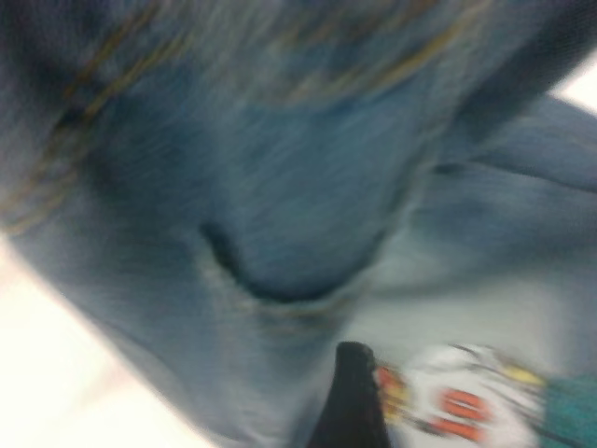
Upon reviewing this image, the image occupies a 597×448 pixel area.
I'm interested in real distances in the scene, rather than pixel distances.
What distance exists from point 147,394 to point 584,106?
9.46 inches

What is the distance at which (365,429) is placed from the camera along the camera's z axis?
89 mm

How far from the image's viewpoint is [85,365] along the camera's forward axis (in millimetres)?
258

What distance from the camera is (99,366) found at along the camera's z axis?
0.845 feet

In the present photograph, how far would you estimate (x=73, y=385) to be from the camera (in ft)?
0.839

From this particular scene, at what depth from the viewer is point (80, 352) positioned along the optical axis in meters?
0.259

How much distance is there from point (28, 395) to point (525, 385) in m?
0.223

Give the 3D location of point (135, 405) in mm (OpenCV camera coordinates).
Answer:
(-70, 78, 254)

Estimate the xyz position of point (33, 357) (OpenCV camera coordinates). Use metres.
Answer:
(-0.117, 0.057, 0.258)

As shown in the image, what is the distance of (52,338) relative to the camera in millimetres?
260

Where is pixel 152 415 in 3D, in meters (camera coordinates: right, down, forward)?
(-0.062, 0.083, 0.253)

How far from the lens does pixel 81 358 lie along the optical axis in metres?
0.258

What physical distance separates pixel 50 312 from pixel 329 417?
20.4cm

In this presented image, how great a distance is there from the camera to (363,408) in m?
0.096

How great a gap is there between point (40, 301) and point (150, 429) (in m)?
0.078

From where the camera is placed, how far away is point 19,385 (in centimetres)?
25.5
